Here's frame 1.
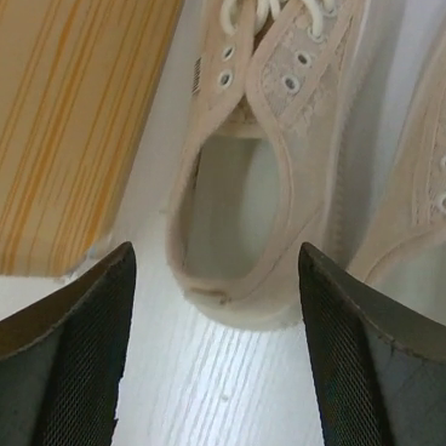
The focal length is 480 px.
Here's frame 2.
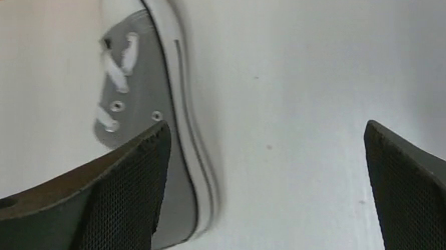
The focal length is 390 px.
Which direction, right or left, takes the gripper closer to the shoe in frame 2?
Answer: left
